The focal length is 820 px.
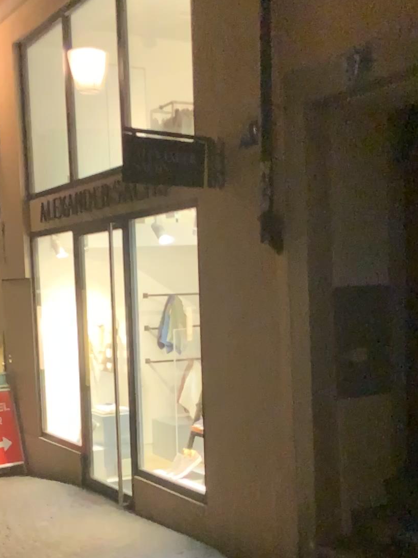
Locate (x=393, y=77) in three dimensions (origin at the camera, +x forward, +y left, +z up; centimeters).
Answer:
(422, -92, 100)

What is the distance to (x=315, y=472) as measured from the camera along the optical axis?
15.6 ft

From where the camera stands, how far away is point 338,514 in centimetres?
480

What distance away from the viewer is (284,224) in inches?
192

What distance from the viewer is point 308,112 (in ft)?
15.6

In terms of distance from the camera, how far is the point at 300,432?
4.83 m

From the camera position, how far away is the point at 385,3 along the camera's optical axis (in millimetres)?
4153

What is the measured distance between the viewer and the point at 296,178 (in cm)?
482

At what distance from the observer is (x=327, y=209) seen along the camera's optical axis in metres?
4.82

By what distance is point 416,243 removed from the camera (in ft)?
16.3
